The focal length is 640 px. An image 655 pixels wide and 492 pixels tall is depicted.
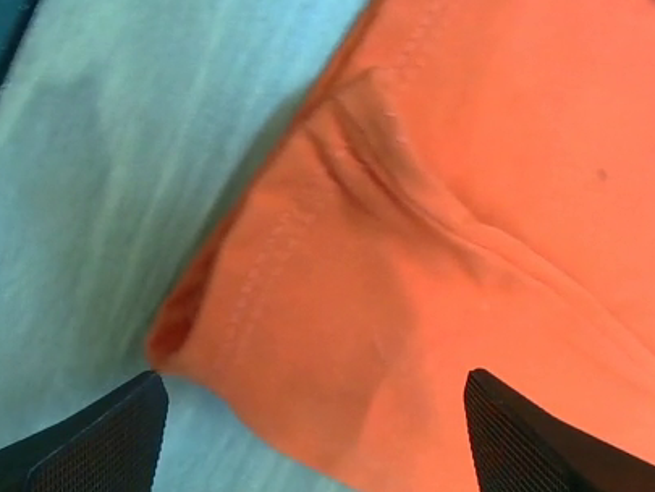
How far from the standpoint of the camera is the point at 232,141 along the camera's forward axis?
0.156m

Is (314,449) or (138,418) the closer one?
(138,418)

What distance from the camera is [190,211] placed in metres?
0.156

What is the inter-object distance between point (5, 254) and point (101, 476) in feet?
0.204

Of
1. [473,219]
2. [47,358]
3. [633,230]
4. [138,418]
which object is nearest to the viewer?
[138,418]

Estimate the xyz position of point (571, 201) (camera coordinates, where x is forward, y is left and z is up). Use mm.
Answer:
(190, -72, 13)

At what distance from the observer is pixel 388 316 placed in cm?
17.8

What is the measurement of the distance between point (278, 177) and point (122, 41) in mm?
45

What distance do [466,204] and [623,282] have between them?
0.066 m

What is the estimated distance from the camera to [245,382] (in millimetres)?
166

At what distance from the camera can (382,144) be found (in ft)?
0.497

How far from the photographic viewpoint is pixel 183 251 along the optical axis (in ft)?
0.518

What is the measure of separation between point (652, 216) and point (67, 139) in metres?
0.171

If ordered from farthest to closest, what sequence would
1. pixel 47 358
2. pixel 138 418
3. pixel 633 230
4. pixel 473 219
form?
pixel 633 230 → pixel 473 219 → pixel 47 358 → pixel 138 418

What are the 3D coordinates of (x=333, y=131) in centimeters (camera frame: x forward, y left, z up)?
(14.9, -0.1, 2.6)

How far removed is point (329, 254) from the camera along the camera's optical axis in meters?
0.166

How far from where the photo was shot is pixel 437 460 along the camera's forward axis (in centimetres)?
19.7

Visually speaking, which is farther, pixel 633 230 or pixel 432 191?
pixel 633 230

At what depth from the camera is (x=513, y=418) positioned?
0.359 feet

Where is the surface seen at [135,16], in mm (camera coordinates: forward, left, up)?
(143, 42, 49)

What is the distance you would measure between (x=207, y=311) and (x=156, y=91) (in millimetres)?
52

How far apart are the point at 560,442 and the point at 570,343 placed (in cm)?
11.2

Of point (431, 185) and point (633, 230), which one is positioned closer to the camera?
point (431, 185)
